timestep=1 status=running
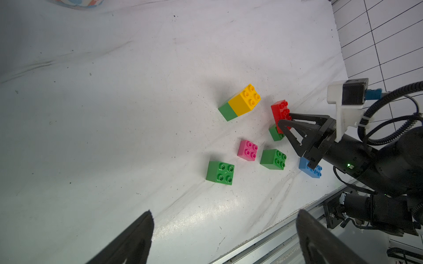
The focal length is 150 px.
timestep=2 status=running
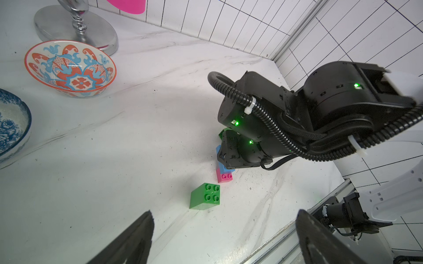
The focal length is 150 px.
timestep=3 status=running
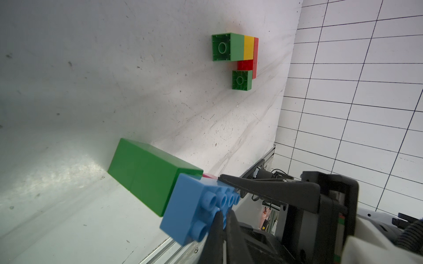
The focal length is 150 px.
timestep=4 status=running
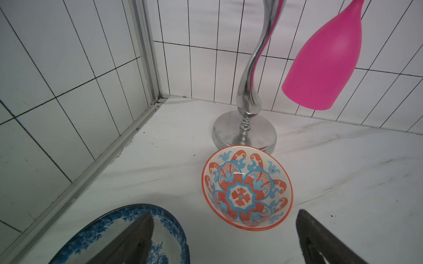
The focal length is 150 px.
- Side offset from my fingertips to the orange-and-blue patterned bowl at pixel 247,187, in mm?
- About 47 millimeters to the right, I think.
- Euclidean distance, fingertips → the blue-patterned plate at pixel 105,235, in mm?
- Around 136 millimeters to the blue-patterned plate at pixel 105,235.
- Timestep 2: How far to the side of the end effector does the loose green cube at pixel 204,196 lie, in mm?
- Estimate: 23 millimeters to the left.
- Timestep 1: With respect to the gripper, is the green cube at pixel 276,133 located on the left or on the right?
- For the green cube at pixel 276,133, it's right.
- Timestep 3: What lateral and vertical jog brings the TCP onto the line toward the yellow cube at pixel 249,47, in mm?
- It needs 50 millimeters to the right and 95 millimeters up.
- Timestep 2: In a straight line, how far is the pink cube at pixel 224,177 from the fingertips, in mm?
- 259 millimeters from the fingertips.
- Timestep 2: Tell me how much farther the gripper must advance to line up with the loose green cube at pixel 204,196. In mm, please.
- Looks like 117 millimeters.
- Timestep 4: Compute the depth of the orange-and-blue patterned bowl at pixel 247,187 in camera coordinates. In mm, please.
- That's 240 millimeters.
